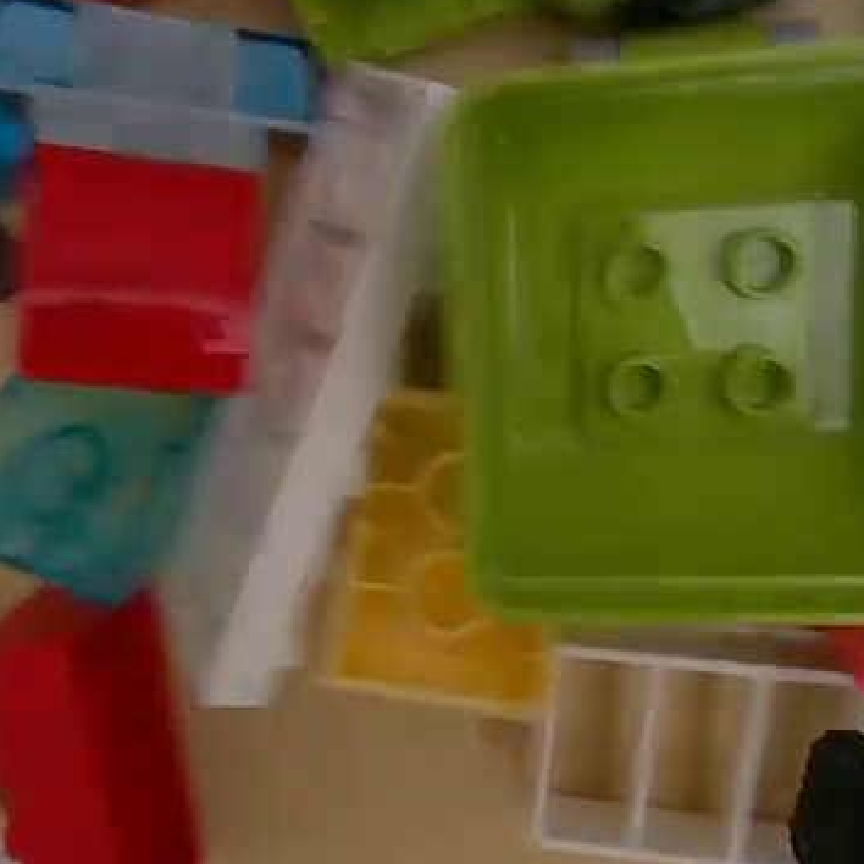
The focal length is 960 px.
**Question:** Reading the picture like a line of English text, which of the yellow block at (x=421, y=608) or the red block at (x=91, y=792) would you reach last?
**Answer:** the yellow block

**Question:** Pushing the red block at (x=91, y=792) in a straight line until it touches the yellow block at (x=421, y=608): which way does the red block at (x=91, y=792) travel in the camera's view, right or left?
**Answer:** right

